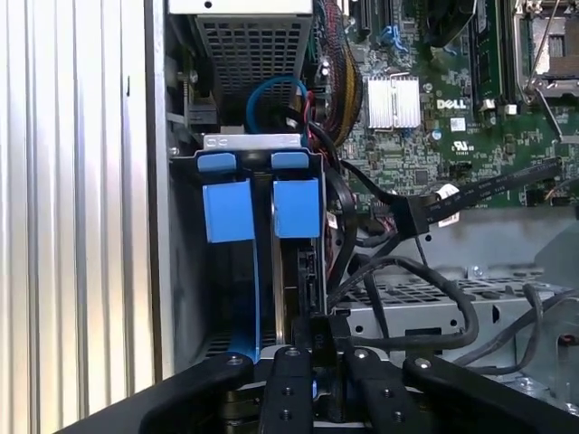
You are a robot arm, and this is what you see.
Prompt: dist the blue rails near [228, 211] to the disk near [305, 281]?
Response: 4.8 cm

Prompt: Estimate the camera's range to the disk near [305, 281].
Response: 16.5 cm

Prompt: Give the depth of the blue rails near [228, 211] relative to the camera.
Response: 16.1 cm

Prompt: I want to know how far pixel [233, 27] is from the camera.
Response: 16.2 cm

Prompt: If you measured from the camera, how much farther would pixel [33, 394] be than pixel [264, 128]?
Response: 6.4 cm

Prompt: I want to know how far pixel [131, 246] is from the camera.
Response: 30.8 cm

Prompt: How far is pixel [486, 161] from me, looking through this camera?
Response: 31.1 cm

